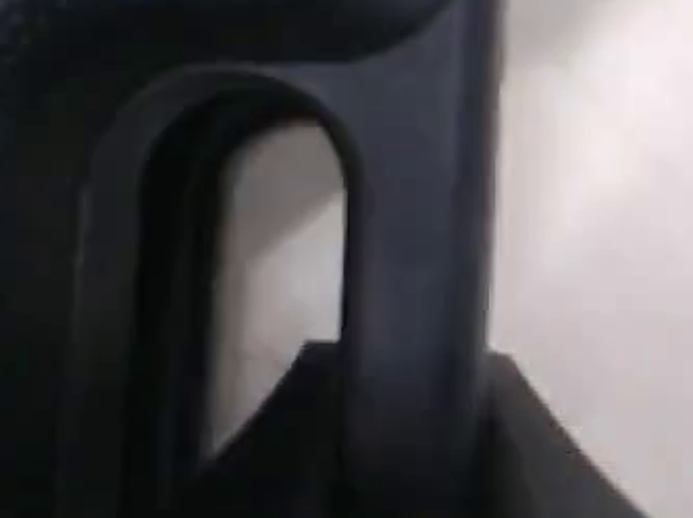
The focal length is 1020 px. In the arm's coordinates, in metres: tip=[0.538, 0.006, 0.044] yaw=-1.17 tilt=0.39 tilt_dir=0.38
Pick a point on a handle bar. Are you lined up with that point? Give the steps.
Handle bar: at (423, 190)
Where the gripper would land: (394, 457)
Offset right in the picture ≈ 0.001 m
Offset up in the picture ≈ 0.031 m
Picture right, in the arm's axes = (cos(yaw), sin(yaw)) = (cos(-1.17), sin(-1.17)) = (0.390, -0.921)
Picture up, in the arm's axes = (-sin(yaw), cos(yaw)) = (0.921, 0.390)
Move = offset right × picture right + offset up × picture up = 0.001 × (0.390, -0.921) + 0.031 × (0.921, 0.390) = (0.029, 0.011) m
Goal = tip + move = (0.538, 0.006) + (0.029, 0.011) = (0.567, 0.017) m
Length of the move = √(0.029² + 0.011²) = 0.031 m
Lined up (within 0.02 m)? 0.031 ≥ 0.02, so no
